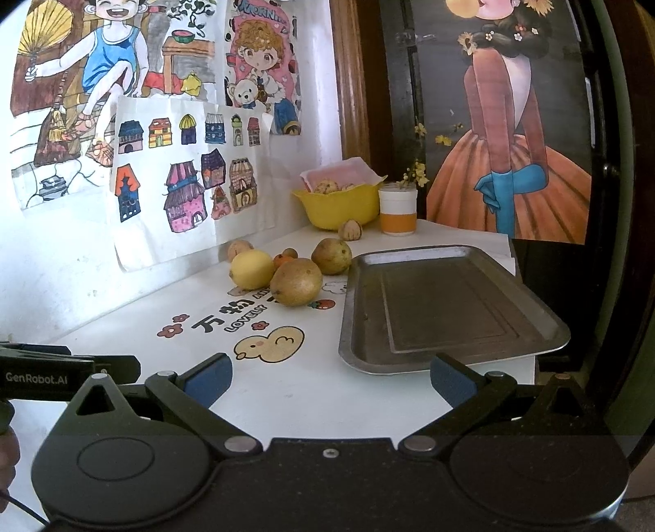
Between the spot at pixel (x=541, y=147) and the spot at pixel (x=208, y=48), the more distant from the lens is the spot at pixel (x=541, y=147).
The spot at pixel (x=506, y=187) is at a depth of 82cm.
The range from the camera to the spot at pixel (x=500, y=186) is 82cm.
Of the two, the spot at pixel (x=204, y=137) and the spot at pixel (x=75, y=196), the farther is the spot at pixel (x=204, y=137).
The distance from the spot at pixel (x=303, y=250) to the spot at pixel (x=541, y=147) is 81cm.
The camera's distance to the spot at pixel (x=303, y=250) comes out to 57cm.
In the real scene, the spot at pixel (x=208, y=48) and the spot at pixel (x=204, y=137) are separated by 19cm, point to point.
